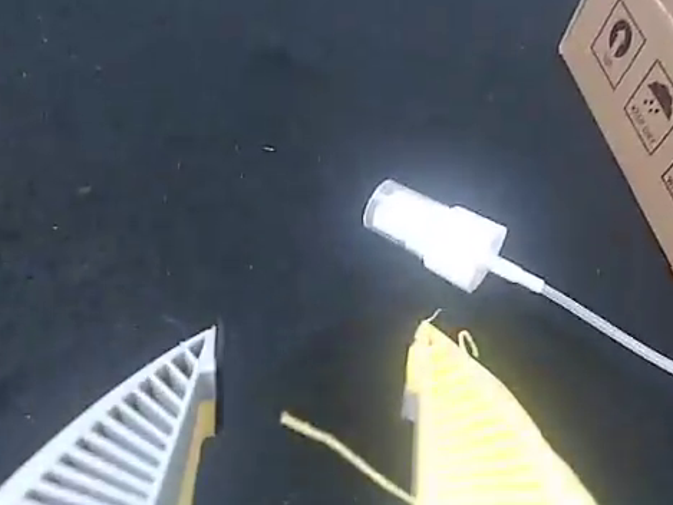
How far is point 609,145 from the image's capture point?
0.822 feet

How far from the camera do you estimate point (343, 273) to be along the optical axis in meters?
0.21

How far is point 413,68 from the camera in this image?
26.9 cm

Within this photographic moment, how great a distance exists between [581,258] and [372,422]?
94mm

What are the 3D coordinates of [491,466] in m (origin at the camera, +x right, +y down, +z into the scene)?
(0.022, 0.031, 0.094)

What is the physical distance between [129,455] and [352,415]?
0.10 metres

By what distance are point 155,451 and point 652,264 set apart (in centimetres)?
19.1

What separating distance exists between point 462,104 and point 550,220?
0.06m

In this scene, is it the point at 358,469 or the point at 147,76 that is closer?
the point at 358,469

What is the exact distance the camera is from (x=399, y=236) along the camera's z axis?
0.718 feet

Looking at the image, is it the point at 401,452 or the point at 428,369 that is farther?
the point at 401,452

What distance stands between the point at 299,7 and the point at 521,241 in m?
0.14

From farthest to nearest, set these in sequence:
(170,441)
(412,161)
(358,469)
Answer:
(412,161) > (358,469) > (170,441)

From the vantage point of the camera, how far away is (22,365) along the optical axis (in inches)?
7.35

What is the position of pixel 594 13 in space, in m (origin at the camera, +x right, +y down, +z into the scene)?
(0.096, -0.089, 0.251)

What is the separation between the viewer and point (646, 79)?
227 millimetres

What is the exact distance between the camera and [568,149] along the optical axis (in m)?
0.25

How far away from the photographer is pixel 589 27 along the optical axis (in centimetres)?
25.5

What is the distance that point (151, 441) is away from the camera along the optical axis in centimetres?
9.8

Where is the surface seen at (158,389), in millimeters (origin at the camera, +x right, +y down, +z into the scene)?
(-30, 23, 109)

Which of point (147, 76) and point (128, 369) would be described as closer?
point (128, 369)

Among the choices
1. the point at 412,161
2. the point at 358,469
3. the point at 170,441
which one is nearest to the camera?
the point at 170,441

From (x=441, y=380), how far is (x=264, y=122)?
156 millimetres
